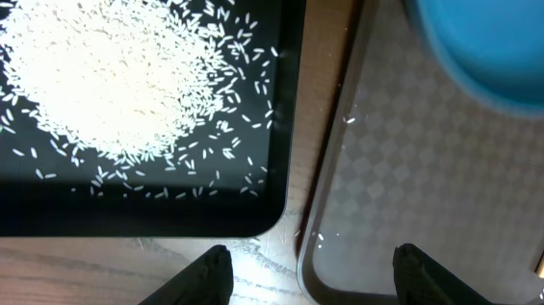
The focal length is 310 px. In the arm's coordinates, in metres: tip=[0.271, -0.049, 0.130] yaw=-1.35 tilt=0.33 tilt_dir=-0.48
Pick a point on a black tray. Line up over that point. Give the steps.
Black tray: at (45, 209)
Where the gripper would land: (268, 159)
Error right in the picture ≈ -0.144 m
Error up in the picture ≈ -0.027 m
Picture right, in the arm's axes = (cos(yaw), sin(yaw)) = (cos(-1.35), sin(-1.35)) = (0.219, -0.976)
Picture up, in the arm's axes = (-sin(yaw), cos(yaw)) = (0.976, 0.219)
Move = error right * picture right + error up * picture up = -0.144 * (0.219, -0.976) + (-0.027) * (0.976, 0.219) = (-0.058, 0.135) m
New position = tip + move = (0.271, -0.049) + (-0.058, 0.135) = (0.213, 0.086) m
Distance to move = sqrt((-0.058)^2 + 0.135^2) = 0.147 m
Lined up to begin with (within 0.02 m)? 0.147 >= 0.02, so no
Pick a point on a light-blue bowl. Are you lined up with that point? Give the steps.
Light-blue bowl: at (521, 30)
Where the gripper would land: (268, 159)
Error right in the picture ≈ 0.197 m
Error up in the picture ≈ 0.095 m
Picture right, in the arm's axes = (cos(yaw), sin(yaw)) = (cos(-1.35), sin(-1.35)) = (0.219, -0.976)
Picture up, in the arm's axes = (-sin(yaw), cos(yaw)) = (0.976, 0.219)
Move = error right * picture right + error up * picture up = 0.197 * (0.219, -0.976) + 0.095 * (0.976, 0.219) = (0.136, -0.171) m
New position = tip + move = (0.271, -0.049) + (0.136, -0.171) = (0.407, -0.220) m
Distance to move = sqrt(0.136^2 + (-0.171)^2) = 0.218 m
Lined up (within 0.02 m)? 0.218 >= 0.02, so no
